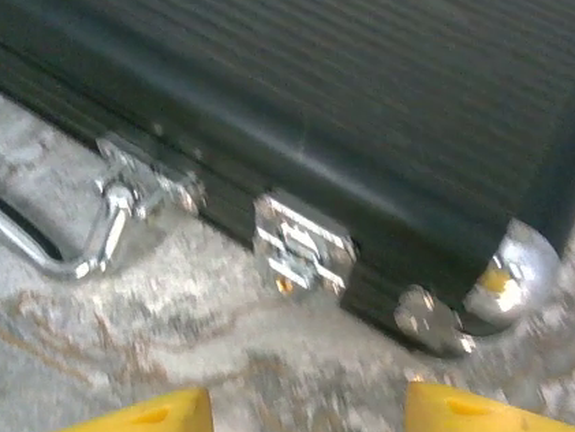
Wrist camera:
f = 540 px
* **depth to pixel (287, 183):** 12.1 cm.
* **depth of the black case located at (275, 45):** 13.2 cm.
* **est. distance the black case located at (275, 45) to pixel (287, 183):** 3.7 cm.
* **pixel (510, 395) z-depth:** 15.6 cm.
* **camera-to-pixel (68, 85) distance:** 14.6 cm.
